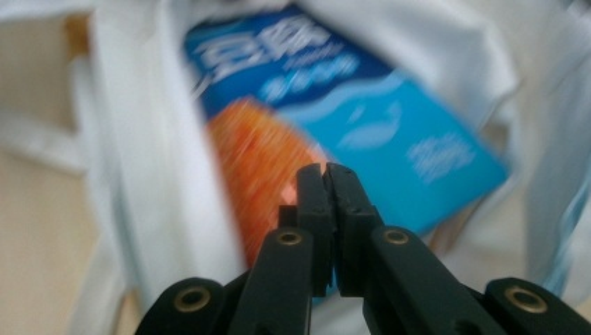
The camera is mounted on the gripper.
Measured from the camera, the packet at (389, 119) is 6.1 inches away.
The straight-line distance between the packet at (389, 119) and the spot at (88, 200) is 8.2 inches.
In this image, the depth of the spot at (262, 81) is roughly 6.7 inches.
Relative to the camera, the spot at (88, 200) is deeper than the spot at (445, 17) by 2.2 inches.
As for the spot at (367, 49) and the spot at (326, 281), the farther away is the spot at (367, 49).
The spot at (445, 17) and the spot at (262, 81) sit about 4.0 inches from each other.
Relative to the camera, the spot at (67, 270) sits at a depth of 7.6 inches.
